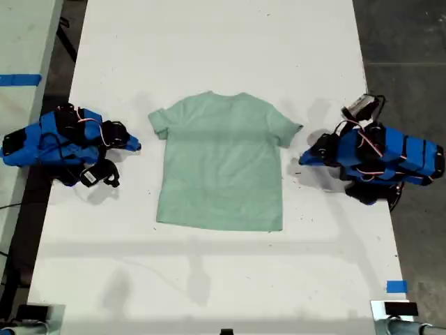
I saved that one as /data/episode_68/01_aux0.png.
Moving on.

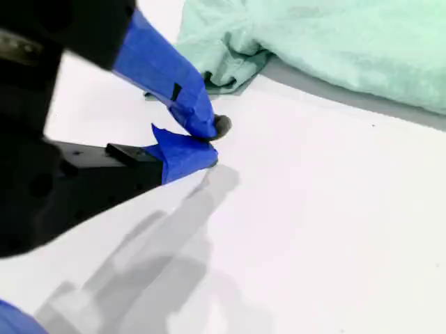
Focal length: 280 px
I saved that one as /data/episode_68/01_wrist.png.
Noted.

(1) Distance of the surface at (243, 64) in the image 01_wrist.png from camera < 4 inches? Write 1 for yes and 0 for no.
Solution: 0
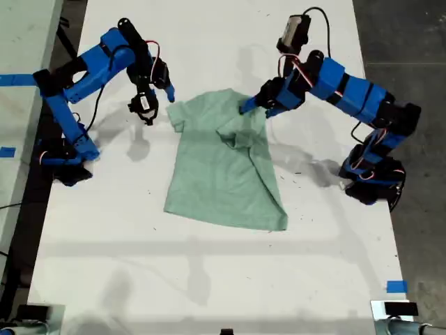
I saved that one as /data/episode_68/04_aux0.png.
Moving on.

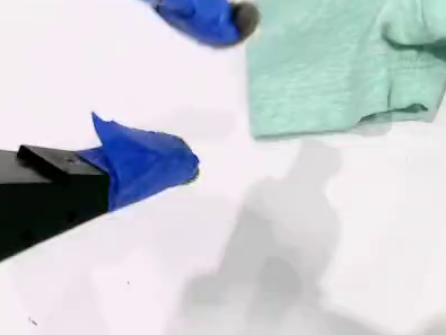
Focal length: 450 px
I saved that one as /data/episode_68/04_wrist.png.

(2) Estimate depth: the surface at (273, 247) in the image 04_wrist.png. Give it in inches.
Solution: 6.4
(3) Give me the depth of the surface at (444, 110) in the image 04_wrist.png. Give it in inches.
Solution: 5.2
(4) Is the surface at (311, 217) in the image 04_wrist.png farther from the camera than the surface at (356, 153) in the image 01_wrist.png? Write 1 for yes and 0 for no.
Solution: 1
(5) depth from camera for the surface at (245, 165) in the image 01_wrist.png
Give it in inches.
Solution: 5.2
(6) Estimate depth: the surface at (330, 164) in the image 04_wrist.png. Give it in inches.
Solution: 6.0
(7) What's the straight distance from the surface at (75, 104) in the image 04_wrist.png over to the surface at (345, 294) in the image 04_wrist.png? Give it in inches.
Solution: 6.3
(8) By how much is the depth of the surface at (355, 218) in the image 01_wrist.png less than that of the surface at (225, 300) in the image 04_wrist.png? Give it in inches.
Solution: 2.9
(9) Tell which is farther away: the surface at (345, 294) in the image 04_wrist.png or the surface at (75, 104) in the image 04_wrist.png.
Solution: surface at (75, 104) in the image 04_wrist.png
